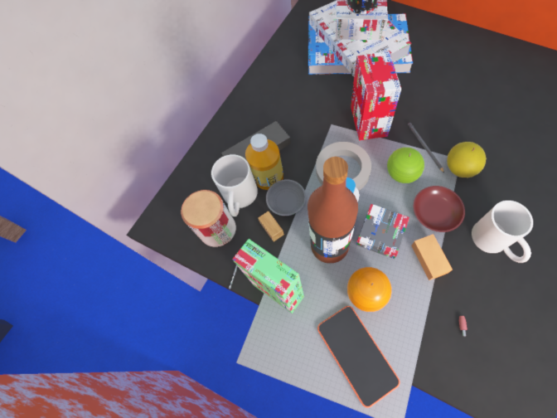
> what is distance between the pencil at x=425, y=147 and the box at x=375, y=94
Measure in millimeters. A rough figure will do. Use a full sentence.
The Euclidean distance from the pencil at x=425, y=147 to the box at x=375, y=94 measures 189 mm.
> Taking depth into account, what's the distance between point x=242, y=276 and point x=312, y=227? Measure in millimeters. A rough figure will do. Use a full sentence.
Point x=312, y=227 lies at a distance from point x=242, y=276 of about 212 mm.
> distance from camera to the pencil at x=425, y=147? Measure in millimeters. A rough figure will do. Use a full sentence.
The estimated depth of the pencil at x=425, y=147 from the camera is 761 mm.
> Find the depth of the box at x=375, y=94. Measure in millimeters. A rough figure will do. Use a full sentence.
From the viewpoint of this photo, the box at x=375, y=94 is 661 mm away.
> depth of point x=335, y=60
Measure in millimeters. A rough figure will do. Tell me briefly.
Point x=335, y=60 appears at a camera distance of 857 mm.
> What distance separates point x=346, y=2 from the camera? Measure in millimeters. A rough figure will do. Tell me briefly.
The camera's distance to point x=346, y=2 comes out to 807 mm.
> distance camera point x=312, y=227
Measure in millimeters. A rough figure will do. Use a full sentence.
Seen from the camera, point x=312, y=227 lies at a depth of 558 mm.
